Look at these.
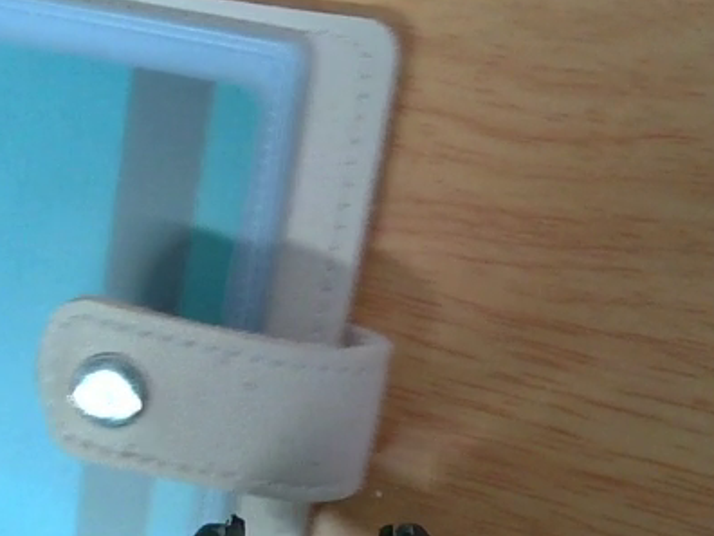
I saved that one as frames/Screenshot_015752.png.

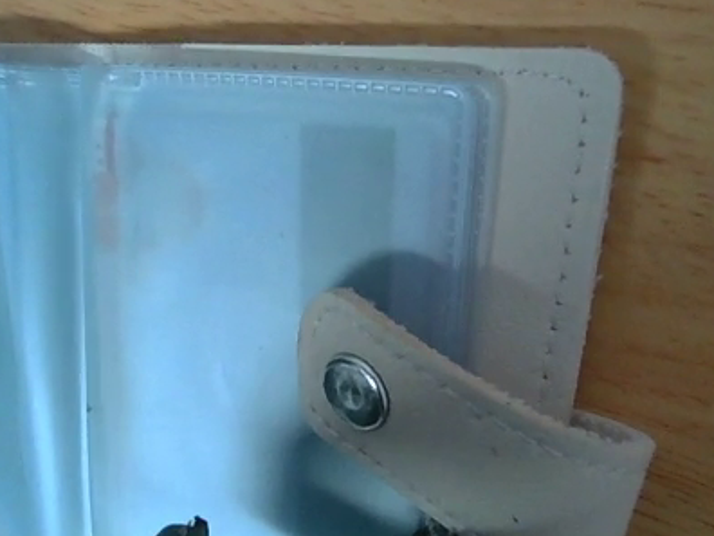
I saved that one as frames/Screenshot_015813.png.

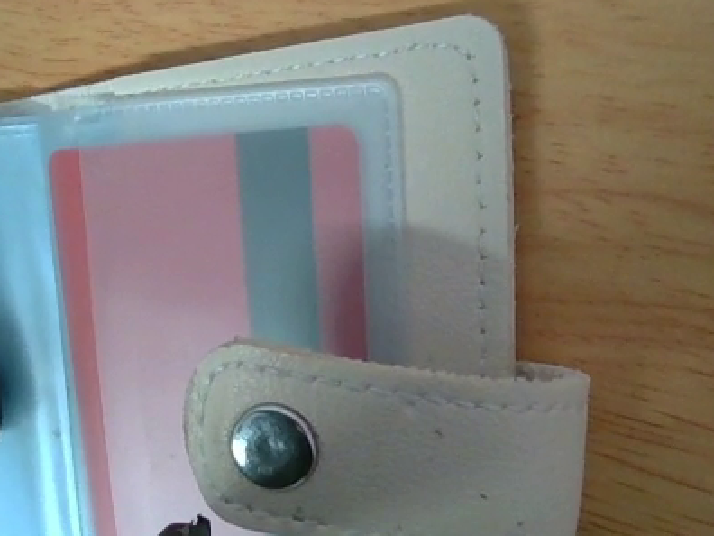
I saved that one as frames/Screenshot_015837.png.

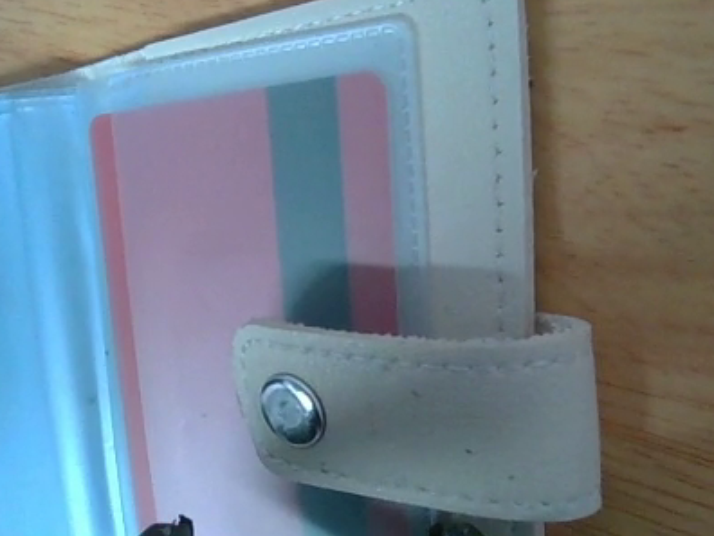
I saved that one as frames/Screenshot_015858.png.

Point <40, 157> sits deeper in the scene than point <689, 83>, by 3.9 cm.
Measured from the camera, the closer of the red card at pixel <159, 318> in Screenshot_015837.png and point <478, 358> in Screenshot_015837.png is point <478, 358> in Screenshot_015837.png.
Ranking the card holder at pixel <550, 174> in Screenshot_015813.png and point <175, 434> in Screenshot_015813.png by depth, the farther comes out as point <175, 434> in Screenshot_015813.png.
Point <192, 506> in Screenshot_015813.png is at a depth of 10.9 cm.
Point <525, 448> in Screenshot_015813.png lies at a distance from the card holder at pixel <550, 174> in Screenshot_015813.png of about 3.0 cm.
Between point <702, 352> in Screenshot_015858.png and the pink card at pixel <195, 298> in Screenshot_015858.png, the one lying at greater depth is the pink card at pixel <195, 298> in Screenshot_015858.png.
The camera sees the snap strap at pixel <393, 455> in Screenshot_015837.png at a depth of 7.6 cm.
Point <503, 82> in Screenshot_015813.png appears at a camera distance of 8.2 cm.
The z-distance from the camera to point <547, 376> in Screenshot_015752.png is 9.8 cm.
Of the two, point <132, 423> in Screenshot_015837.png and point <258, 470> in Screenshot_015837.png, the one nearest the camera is point <258, 470> in Screenshot_015837.png.
